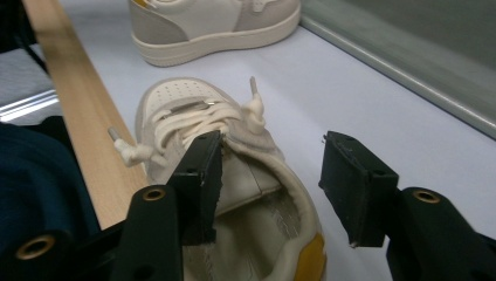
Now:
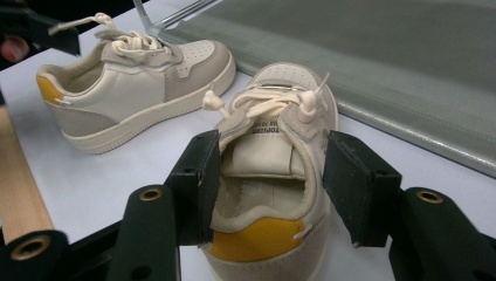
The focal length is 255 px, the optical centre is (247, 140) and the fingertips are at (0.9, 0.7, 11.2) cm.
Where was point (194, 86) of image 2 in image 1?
[263, 23]
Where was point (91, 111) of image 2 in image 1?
[171, 21]
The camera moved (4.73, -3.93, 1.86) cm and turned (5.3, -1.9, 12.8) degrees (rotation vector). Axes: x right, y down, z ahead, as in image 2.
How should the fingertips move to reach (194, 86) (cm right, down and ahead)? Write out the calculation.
Match in image 1: (263, 23)
Lens distortion: small
Corrected for the turn = (263, 23) rotated by (-5.3, 1.9, -12.8) degrees = (248, 49)
Shift in x = 248 - 194 = 54 px
Pixels from centre = 248 - 247 = 1 px
Depth = (focal length * move right - pixels from centre * move ahead) / shift = (255 * 4.73 - 1 * 1.86) / 54 = (1206.15 - 1.86) / 54 = 1204.29 / 54 = 22.3 cm
Right of the camera = (x - centre x) * depth / focal length = (194 - 247) * 22.3 / 255 = -4.6 cm
Down from the camera = (y - centre y) * depth / focal length = (86 - 140) * 22.3 / 255 = -4.7 cm
From the fingertips = (right, down, depth) - fingertips = (-4.6, -4.7, 22.3) - (0.9, 0.7, 11.2) = (-5.5, -5.4, 11.1) cm
Between the fingers? no
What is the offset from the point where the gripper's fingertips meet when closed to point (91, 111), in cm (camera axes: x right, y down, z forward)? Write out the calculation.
Match in image 1: (171, 21)
Lens distortion: small
Corrected for the turn = (171, 21) rotated by (-5.3, 1.9, -12.8) degrees = (162, 67)
Shift in x = 162 - 91 = 71 px
Pixels from centre = 162 - 247 = -85 px
Depth = (focal length * move right - pixels from centre * move ahead) / shift = (255 * 4.73 - (-85) * 1.86) / 71 = (1206.15 - (-158.1)) / 71 = 1364.25 / 71 = 19.2 cm
Right of the camera = (x - centre x) * depth / focal length = (91 - 247) * 19.2 / 255 = -11.7 cm
Down from the camera = (y - centre y) * depth / focal length = (111 - 140) * 19.2 / 255 = -2.2 cm
From the fingertips = (right, down, depth) - fingertips = (-11.7, -2.2, 19.2) - (0.9, 0.7, 11.2) = (-12.6, -2.9, 8.0) cm
Between the fingers? no
